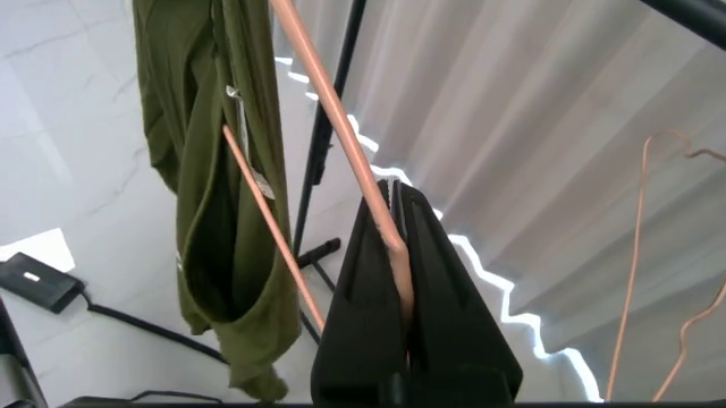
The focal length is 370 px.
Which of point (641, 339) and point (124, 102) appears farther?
point (124, 102)

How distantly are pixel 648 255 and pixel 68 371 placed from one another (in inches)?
60.96

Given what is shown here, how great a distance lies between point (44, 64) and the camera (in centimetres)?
160.8

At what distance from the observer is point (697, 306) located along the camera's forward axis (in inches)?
35.06

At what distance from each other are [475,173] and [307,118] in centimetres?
84.1

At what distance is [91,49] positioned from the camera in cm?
174.6

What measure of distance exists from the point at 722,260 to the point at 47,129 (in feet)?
7.057

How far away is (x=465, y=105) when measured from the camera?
1.201 meters

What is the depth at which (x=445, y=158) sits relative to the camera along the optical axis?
1.354m

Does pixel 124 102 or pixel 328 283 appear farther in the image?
pixel 124 102

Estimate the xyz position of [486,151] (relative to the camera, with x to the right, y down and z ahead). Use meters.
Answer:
(0.417, -0.167, 1.210)

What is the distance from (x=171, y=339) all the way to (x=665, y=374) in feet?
4.641

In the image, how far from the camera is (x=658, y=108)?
0.810 m

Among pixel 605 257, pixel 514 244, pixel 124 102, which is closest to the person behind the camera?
pixel 605 257

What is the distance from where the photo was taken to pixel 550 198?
1092mm

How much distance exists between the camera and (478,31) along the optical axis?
3.504ft

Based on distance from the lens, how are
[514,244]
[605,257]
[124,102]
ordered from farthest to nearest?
[124,102] > [514,244] > [605,257]

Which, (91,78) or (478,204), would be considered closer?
(478,204)

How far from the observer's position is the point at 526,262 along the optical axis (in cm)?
125.8

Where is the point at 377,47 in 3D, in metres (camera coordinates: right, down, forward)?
(0.068, -0.590, 1.395)

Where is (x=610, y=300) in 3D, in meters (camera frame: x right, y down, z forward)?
(0.721, 0.284, 1.040)

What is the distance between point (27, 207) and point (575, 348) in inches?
73.34

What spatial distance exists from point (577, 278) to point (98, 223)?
1552 millimetres
